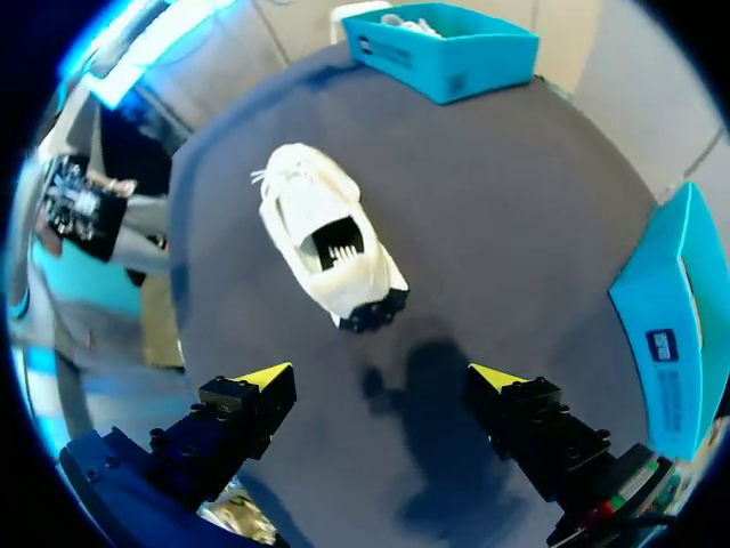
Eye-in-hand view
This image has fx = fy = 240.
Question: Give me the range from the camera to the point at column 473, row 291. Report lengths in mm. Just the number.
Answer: 263

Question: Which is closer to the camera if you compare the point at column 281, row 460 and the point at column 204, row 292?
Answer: point at column 281, row 460

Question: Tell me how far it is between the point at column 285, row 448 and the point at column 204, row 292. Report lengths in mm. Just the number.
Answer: 284

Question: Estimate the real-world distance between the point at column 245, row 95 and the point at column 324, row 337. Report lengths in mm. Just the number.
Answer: 801

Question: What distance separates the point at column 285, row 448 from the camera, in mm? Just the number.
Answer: 252

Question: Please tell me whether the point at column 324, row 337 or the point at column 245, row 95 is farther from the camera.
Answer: point at column 245, row 95

